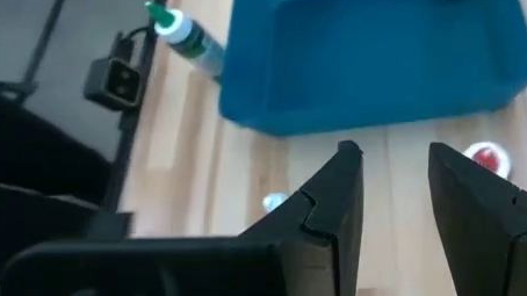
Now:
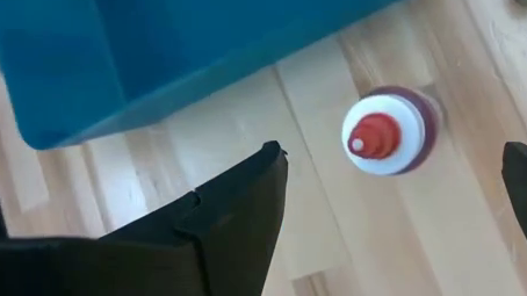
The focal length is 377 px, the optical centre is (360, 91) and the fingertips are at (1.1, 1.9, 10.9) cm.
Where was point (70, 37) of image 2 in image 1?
[254, 62]
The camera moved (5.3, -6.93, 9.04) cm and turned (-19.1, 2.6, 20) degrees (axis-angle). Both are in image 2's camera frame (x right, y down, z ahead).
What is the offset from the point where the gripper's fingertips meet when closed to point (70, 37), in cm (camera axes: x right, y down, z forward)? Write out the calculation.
In image 1: (254, 62)
Lens distortion: small
Corrected for the turn = (254, 62) rotated by (19.1, -2.6, -20) degrees = (201, -25)
Shift in x = 201 − 70 = 131 px
Pixels from centre = 201 − 360 = -159 px
Depth = (focal length × move right − pixels from centre × move ahead) ÷ shift = (377 × 5.3 − (-159) × 9.04) ÷ 131 = (1998.1 − (-1437.36)) ÷ 131 = 3435.46 ÷ 131 = 26.2 cm
Right of the camera ≈ -20.4 cm
Down from the camera ≈ -3.8 cm
From the fingertips = (right, down, depth) − fingertips = (-20.4, -3.8, 26.2) − (1.1, 1.9, 10.9) = (-21.5, -5.7, 15.3) cm
If I closed now, would that point be between the fingertips? no
